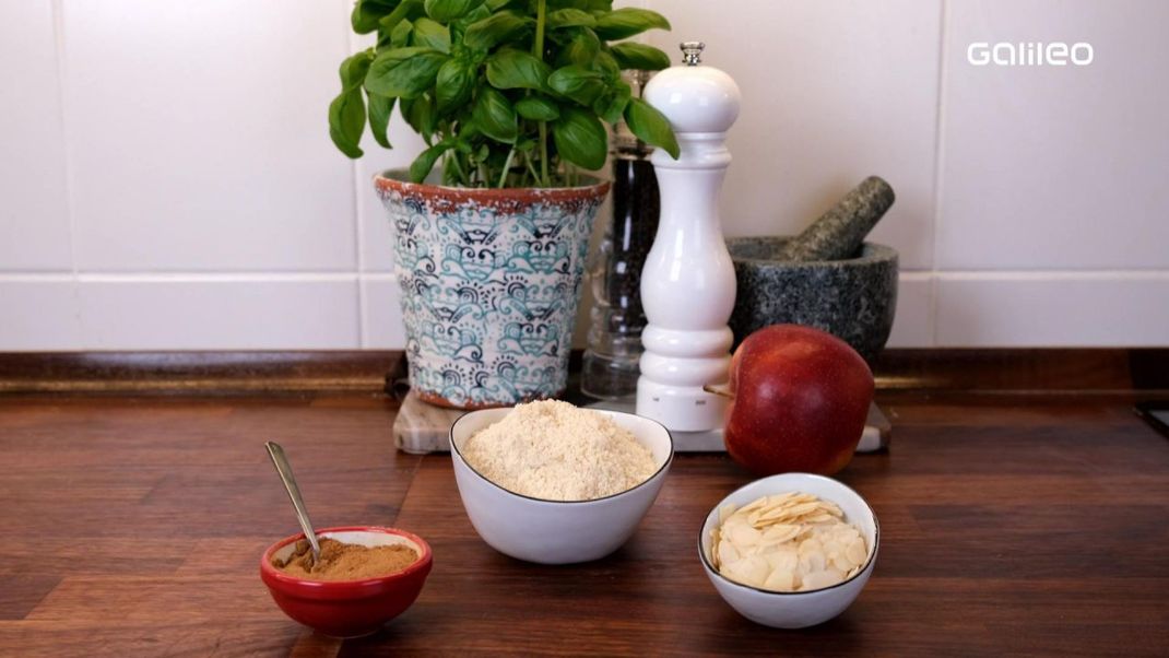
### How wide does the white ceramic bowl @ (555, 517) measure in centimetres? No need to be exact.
Looks like 10 cm.

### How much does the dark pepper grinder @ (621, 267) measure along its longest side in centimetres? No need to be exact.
Around 21 cm, longest side.

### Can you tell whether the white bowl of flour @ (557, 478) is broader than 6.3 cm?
Yep

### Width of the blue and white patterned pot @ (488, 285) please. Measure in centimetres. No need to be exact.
About 13 cm across.

